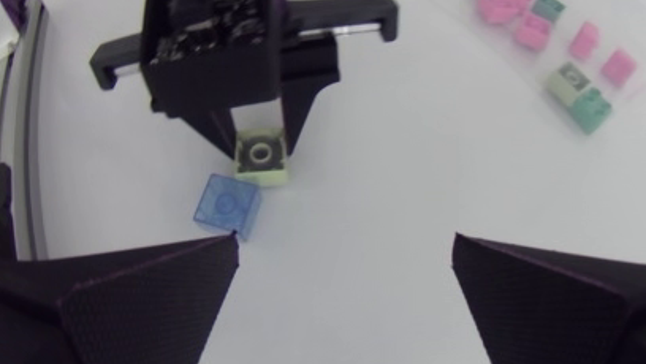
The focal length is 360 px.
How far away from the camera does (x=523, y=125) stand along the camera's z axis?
256 millimetres

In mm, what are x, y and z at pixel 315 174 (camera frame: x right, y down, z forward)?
(-5, -5, 238)

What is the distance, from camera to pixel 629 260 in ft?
0.668

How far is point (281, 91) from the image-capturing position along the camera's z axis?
0.177 metres

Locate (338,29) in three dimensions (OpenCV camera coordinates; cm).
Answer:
(0.7, -7.4, 16.4)

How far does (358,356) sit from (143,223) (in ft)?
0.528

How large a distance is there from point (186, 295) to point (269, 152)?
0.155 m

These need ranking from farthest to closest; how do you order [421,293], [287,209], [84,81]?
[84,81]
[287,209]
[421,293]

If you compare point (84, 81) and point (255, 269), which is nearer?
point (255, 269)

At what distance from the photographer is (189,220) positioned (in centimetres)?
22.4

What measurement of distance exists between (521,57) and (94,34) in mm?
433

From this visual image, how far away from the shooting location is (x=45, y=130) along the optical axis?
256 millimetres

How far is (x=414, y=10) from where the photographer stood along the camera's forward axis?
314mm

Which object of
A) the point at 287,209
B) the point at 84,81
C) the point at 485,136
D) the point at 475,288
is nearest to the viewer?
the point at 475,288

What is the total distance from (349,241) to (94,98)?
250mm

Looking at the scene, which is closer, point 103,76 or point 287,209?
point 103,76

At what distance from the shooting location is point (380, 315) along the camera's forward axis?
20.0 cm

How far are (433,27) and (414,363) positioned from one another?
280mm

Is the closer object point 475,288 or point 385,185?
point 475,288

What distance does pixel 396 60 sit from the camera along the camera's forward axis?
28.3cm

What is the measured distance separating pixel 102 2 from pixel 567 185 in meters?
0.517

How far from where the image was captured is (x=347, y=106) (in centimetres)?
26.2

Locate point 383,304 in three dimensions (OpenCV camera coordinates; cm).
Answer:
(3.5, 7.3, 20.2)
